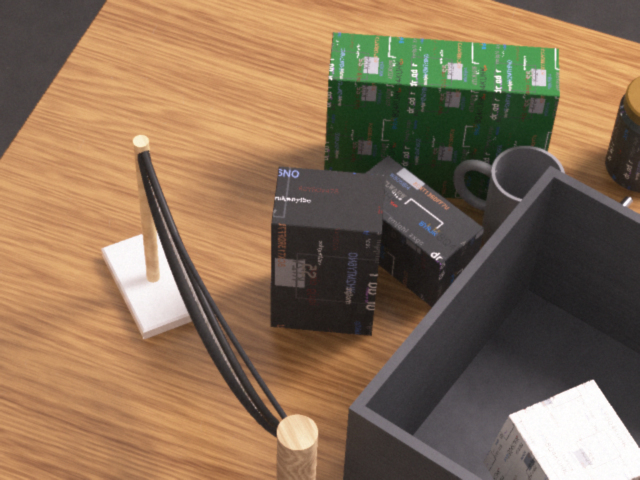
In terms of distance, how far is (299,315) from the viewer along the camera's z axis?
1.471 m

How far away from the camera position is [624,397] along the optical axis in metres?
1.452

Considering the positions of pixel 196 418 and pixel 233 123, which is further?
pixel 233 123

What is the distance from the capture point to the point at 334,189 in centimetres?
139.0

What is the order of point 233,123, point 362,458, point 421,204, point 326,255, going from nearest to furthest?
1. point 362,458
2. point 326,255
3. point 421,204
4. point 233,123

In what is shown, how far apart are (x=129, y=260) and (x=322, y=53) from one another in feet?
1.098

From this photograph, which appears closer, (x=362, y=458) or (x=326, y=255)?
(x=362, y=458)

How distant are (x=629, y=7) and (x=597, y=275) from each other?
4.278 ft

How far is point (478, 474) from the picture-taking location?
55.18 inches

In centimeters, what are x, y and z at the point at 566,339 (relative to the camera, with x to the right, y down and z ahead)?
(22.5, 9.1, 148.8)

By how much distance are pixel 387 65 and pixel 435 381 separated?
11.54 inches

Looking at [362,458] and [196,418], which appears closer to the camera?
[362,458]

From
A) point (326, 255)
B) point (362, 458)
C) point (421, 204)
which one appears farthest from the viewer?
point (421, 204)

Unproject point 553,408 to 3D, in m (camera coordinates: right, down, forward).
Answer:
(0.186, 0.134, 1.298)

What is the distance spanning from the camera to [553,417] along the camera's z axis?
50.93 inches

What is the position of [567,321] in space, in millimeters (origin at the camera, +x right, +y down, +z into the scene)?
(228, 75, 1500)

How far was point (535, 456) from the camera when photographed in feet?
4.171

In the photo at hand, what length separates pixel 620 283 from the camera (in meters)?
1.429

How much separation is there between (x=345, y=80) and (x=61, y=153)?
0.318 metres

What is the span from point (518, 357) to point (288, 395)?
0.212 m

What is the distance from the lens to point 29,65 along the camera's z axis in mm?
2539

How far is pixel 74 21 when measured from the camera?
2599mm

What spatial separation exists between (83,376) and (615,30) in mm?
1428
